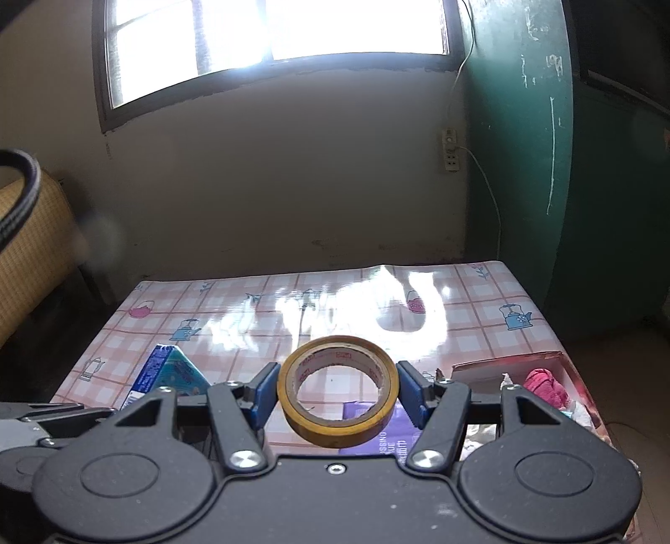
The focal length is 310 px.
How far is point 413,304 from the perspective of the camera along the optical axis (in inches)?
21.36

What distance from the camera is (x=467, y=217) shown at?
120.4 centimetres

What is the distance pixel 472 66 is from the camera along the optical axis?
2.669ft

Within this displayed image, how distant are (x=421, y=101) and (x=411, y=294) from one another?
83.0cm

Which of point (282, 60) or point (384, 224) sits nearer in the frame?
point (282, 60)

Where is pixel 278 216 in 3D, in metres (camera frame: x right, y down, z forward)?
(-0.231, -0.302, 1.181)

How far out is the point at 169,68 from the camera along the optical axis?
0.857 m

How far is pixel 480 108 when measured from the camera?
859mm

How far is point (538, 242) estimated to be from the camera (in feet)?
2.392

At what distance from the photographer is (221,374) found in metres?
0.449

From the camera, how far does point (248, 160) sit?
1.052 meters

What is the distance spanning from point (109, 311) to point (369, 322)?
4.582 ft

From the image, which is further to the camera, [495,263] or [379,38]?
[379,38]

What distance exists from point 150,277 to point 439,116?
4.667 ft

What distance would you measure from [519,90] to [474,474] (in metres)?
0.954

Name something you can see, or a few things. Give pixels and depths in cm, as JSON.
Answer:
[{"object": "open box", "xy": [519, 368], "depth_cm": 36.3}, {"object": "pink cloth", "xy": [545, 385], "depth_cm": 30.1}]

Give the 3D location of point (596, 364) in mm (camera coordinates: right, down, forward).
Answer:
(943, 256, 818)

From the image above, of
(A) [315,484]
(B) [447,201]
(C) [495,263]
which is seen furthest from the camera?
(B) [447,201]
